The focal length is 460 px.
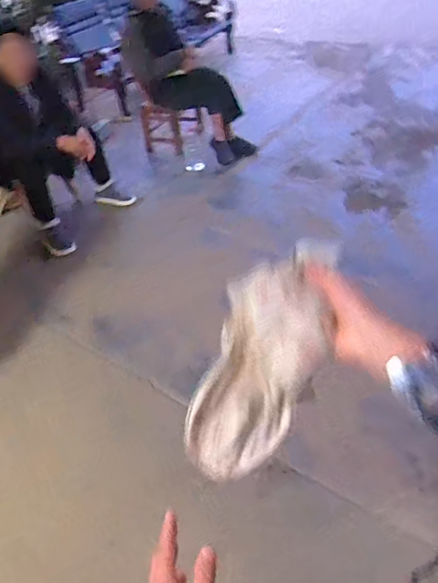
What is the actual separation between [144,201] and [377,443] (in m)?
1.931

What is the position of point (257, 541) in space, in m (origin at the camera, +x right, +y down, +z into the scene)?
(0.112, 0.731, 1.336)

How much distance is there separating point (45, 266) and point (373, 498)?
189.6 cm

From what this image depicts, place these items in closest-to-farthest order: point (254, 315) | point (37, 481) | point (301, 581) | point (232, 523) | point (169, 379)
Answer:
point (254, 315), point (301, 581), point (232, 523), point (37, 481), point (169, 379)

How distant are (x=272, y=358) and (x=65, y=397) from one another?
4.774 ft

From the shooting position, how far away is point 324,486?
1.456 metres

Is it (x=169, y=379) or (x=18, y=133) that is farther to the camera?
(x=18, y=133)

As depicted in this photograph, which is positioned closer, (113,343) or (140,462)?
(140,462)

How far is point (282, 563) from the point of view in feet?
4.197

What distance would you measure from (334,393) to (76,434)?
93.8 centimetres

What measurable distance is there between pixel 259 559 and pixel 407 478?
1.635 feet

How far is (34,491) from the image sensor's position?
5.188ft

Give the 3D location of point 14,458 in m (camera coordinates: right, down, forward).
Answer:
(-0.719, 0.589, 1.622)

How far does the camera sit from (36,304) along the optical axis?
8.041ft

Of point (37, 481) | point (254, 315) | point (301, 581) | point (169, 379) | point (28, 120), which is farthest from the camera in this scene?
point (28, 120)

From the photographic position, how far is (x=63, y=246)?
2.439 metres

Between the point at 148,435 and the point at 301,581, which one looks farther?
the point at 148,435

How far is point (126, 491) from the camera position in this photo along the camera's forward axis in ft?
5.305

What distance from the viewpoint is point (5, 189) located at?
2.480 m

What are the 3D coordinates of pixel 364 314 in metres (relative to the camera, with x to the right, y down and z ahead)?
(0.154, 0.024, 0.484)

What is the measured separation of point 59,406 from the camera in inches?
68.32

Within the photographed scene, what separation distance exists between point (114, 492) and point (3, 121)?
5.890 ft

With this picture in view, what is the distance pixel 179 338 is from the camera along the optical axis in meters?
1.888
